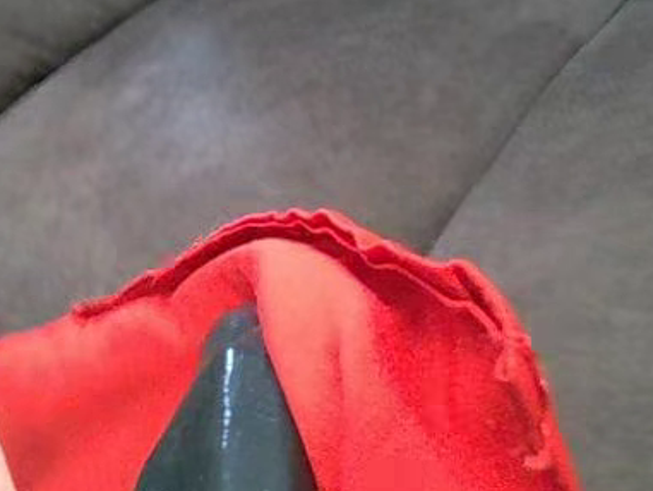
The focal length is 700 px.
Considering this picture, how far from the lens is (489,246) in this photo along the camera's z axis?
393 mm

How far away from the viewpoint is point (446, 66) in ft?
1.661

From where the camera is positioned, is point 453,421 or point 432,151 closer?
point 453,421

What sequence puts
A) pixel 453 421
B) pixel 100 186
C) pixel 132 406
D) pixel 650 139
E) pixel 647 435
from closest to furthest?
1. pixel 453 421
2. pixel 132 406
3. pixel 647 435
4. pixel 650 139
5. pixel 100 186

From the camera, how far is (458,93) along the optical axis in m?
0.484

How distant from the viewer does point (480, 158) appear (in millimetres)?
443

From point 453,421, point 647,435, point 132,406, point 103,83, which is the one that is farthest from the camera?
point 103,83

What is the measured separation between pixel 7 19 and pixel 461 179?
50.8 centimetres

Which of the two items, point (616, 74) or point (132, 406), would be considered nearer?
point (132, 406)

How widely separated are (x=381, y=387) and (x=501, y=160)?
0.386 m

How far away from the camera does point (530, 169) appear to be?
422mm

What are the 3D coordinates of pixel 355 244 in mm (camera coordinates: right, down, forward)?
(4, 0, 91)

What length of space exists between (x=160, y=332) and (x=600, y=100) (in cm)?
39.8

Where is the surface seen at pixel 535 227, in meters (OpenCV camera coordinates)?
(0.112, -0.010, 0.389)

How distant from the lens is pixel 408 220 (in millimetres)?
423

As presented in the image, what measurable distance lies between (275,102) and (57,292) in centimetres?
21.3

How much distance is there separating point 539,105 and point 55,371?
0.397 m

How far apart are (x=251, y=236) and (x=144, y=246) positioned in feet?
1.207

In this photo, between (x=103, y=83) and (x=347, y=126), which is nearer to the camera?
(x=347, y=126)

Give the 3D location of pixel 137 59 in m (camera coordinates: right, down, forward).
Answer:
(-0.176, -0.173, 0.635)

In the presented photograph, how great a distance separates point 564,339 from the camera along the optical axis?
0.338 m

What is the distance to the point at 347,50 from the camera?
1.782ft

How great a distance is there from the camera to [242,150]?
0.488 meters
